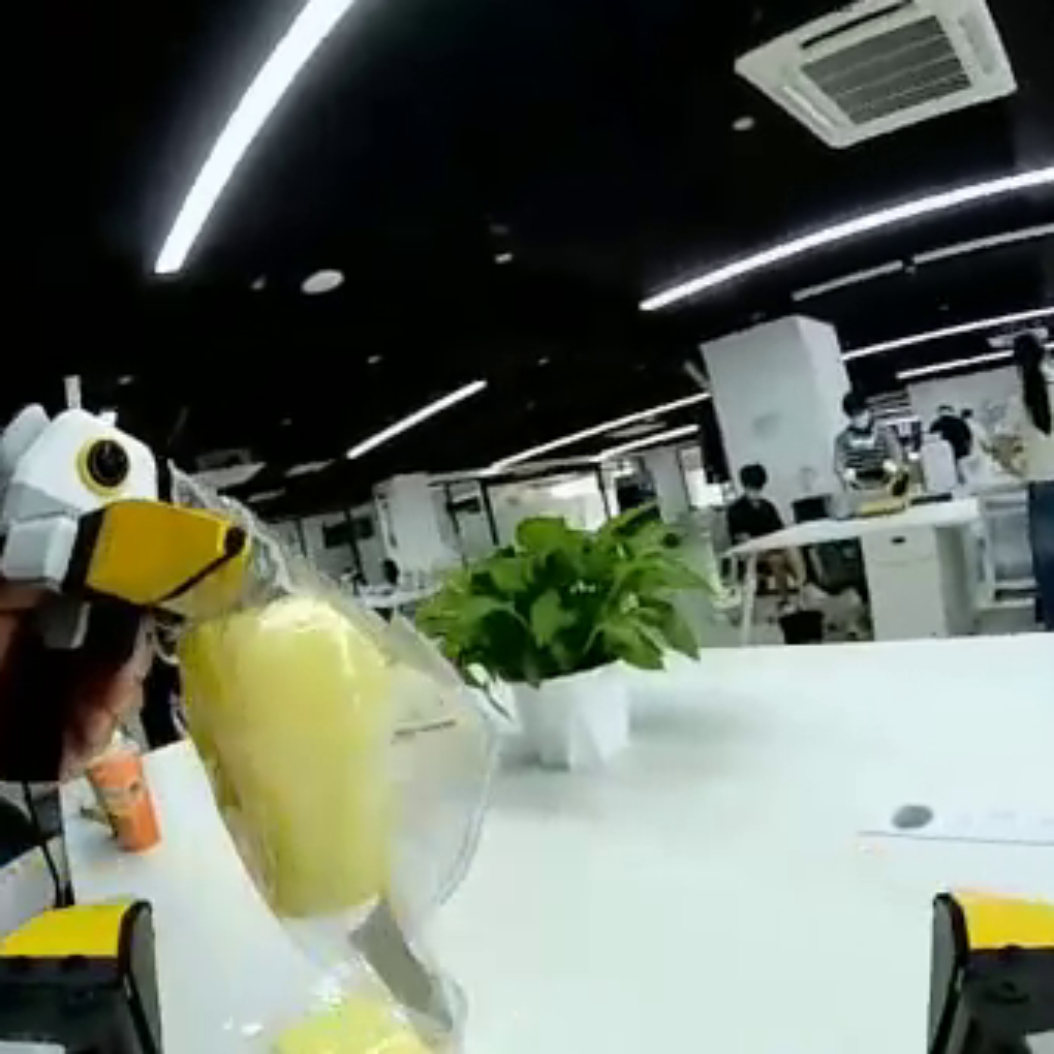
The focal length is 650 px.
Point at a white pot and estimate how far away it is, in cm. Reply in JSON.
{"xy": [571, 717], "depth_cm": 80.2}
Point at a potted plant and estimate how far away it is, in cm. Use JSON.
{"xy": [571, 602], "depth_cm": 77.2}
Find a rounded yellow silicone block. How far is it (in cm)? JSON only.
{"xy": [280, 680], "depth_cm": 12.7}
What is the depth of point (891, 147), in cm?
234.4
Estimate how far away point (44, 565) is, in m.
0.16
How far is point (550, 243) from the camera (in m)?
3.29
